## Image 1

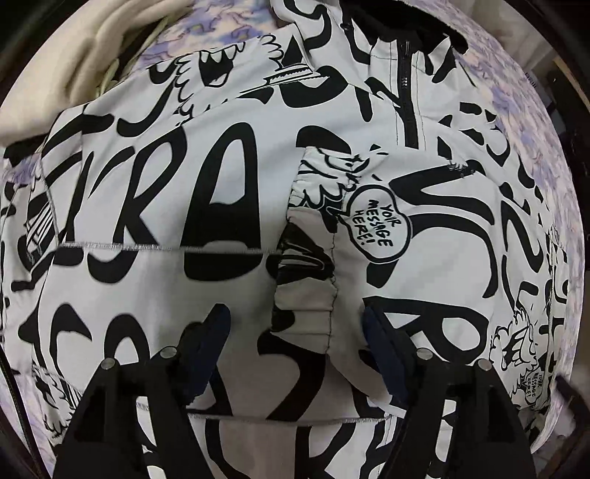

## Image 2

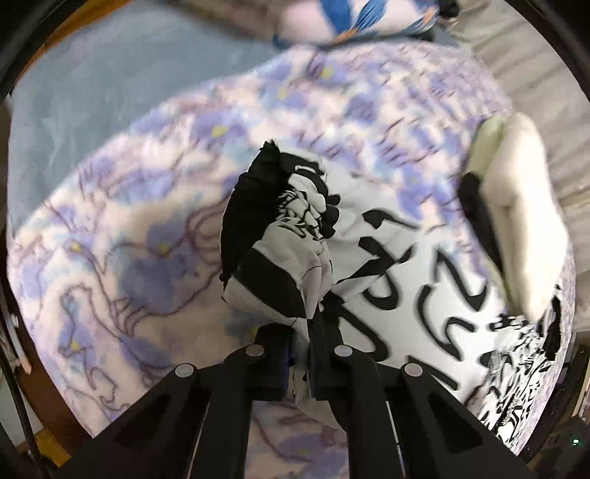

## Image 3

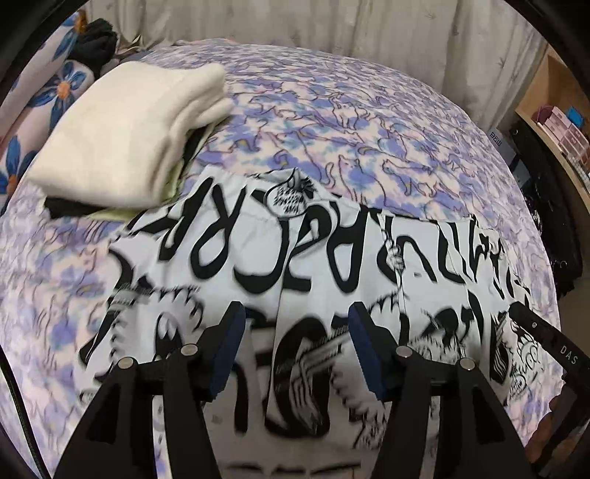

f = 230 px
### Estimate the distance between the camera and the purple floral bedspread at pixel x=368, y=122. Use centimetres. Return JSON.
{"value_cm": 40.4}

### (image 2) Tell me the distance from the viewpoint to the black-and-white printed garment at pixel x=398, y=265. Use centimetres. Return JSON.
{"value_cm": 17.6}

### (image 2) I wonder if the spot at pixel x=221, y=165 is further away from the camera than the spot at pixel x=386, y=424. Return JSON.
{"value": true}

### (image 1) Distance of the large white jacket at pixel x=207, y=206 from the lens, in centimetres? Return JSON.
{"value_cm": 11.9}

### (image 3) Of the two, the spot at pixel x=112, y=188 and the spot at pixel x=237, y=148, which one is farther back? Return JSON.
{"value": "spot at pixel x=237, y=148"}

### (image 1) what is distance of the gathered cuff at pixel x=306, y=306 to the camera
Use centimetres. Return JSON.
{"value_cm": 11.2}

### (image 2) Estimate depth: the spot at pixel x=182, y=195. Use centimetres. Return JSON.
{"value_cm": 15.1}

